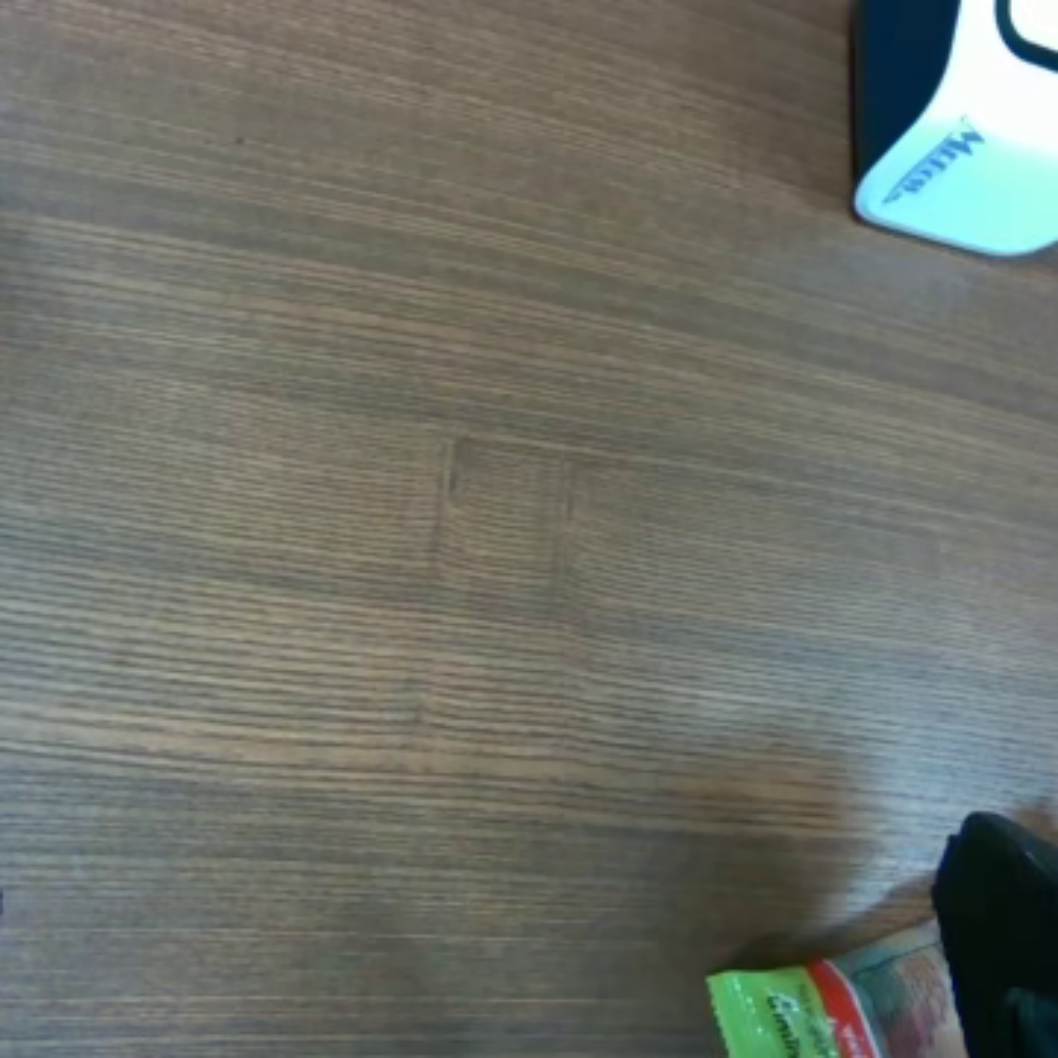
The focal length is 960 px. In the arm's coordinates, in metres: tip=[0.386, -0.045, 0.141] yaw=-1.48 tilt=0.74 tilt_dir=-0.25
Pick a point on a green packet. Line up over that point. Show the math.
Green packet: at (859, 1003)
Where the gripper would land: (287, 803)
Gap right in the image ≈ 0.154 m
Gap up in the image ≈ -0.053 m
Image right, in the arm's axes = (cos(yaw), sin(yaw)) = (cos(-1.48), sin(-1.48)) = (0.091, -0.996)
Image up, in the arm's axes = (-sin(yaw), cos(yaw)) = (0.996, 0.091)
Move = gap right * image right + gap up * image up = 0.154 * (0.091, -0.996) + (-0.053) * (0.996, 0.091) = (-0.039, -0.158) m
Goal = tip + move = (0.386, -0.045) + (-0.039, -0.158) = (0.347, -0.203) m
Distance to move = sqrt((-0.039)^2 + (-0.158)^2) = 0.163 m
Lined up before moving (within 0.02 m)? 0.163 >= 0.02, so no
